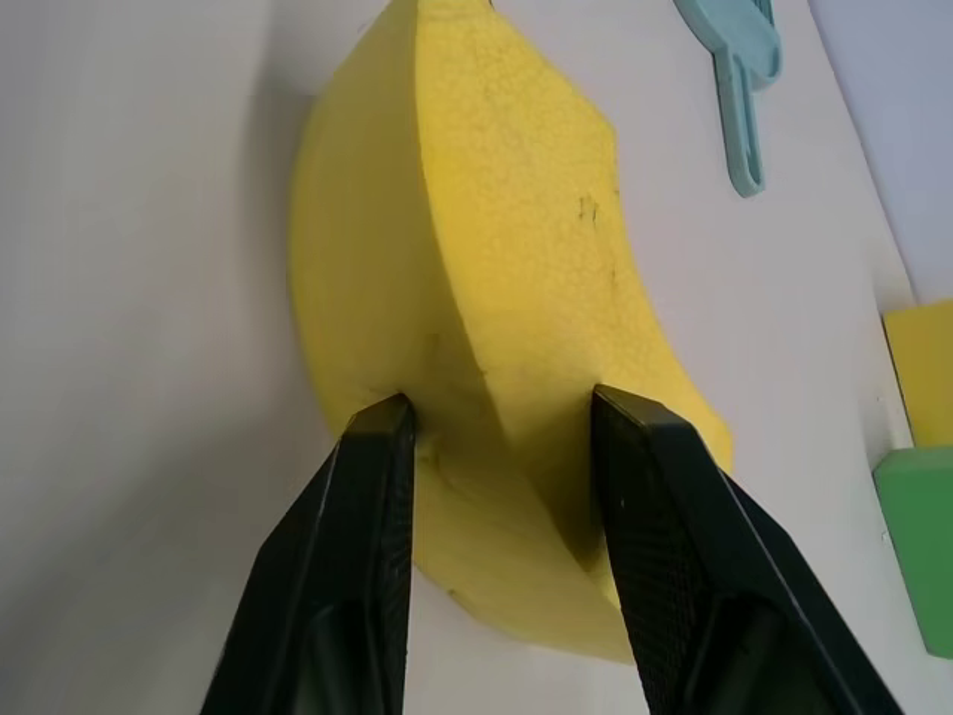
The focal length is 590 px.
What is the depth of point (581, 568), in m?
0.09
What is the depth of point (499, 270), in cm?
8.6
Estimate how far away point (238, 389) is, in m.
0.10
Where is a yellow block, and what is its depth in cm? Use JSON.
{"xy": [465, 279], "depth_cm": 8.1}
